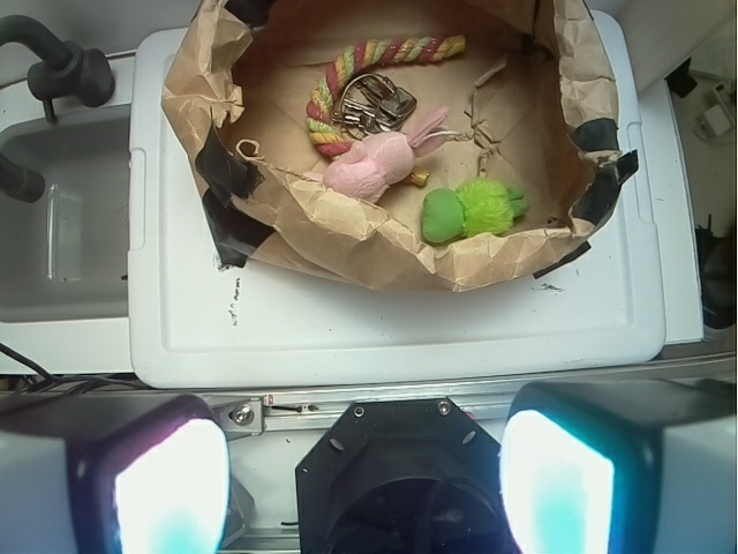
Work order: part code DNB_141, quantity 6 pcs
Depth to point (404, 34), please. Depth: 273mm.
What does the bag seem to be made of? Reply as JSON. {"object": "bag", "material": "brown paper"}
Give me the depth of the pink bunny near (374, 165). 243mm, roughly.
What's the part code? DNB_141
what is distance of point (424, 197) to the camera I'd estimate 270mm.
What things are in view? A paper bag holding a rope, keys, a pink plush and a green plush, on a white plastic lid beside a grey sink with a dark faucet.
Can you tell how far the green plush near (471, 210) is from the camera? 252mm from the camera.
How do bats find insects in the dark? Many bats use echolocation, making high-pitched calls and listening for the echoes.
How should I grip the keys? Pinch the ring or one key firmly and lift slowly so the rest don't snag.
